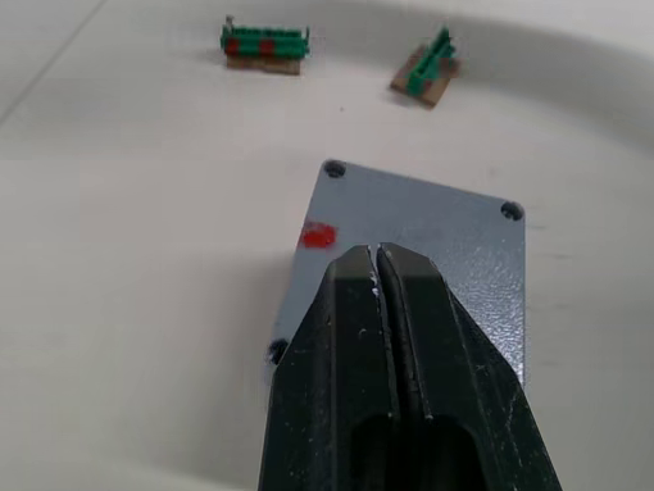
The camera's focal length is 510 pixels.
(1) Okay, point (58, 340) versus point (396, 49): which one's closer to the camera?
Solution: point (58, 340)
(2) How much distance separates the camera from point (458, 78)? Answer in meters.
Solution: approximately 0.269 m
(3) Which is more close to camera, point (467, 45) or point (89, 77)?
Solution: point (89, 77)
